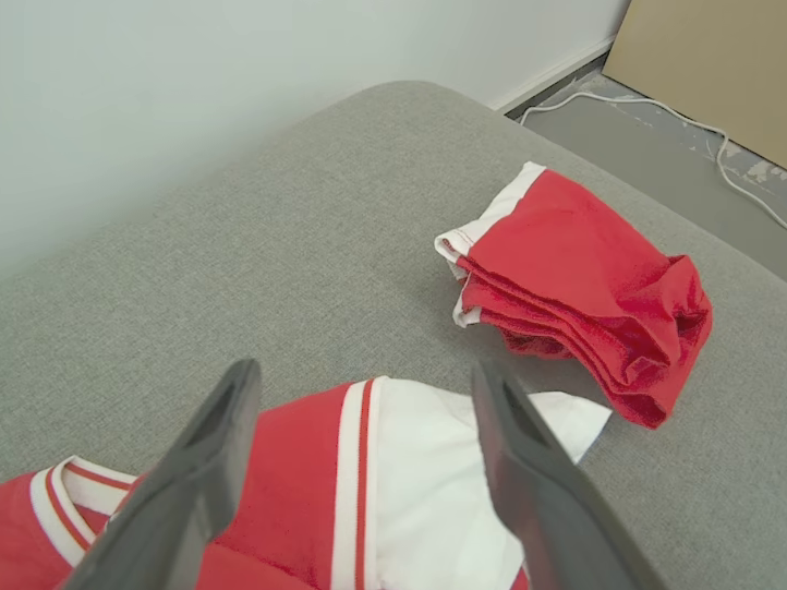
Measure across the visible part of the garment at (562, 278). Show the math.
Physical span ~ 15.5 cm
Endpoints: (465, 224), (697, 354)
Span in pixels = sqrt((697 - 465)**2 + (354 - 224)**2) = 266 px
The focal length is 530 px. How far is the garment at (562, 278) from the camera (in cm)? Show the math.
Distance from the camera = focal length * physical span / span in pixels = 530 * 15.5 / 266 = 30.9 cm
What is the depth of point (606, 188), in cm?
47.6
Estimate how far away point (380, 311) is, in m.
0.337
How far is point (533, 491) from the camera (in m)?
0.075
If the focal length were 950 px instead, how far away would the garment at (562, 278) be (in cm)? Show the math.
Distance from the camera = focal length * physical span / span in pixels = 950 * 15.5 / 266 = 55.4 cm
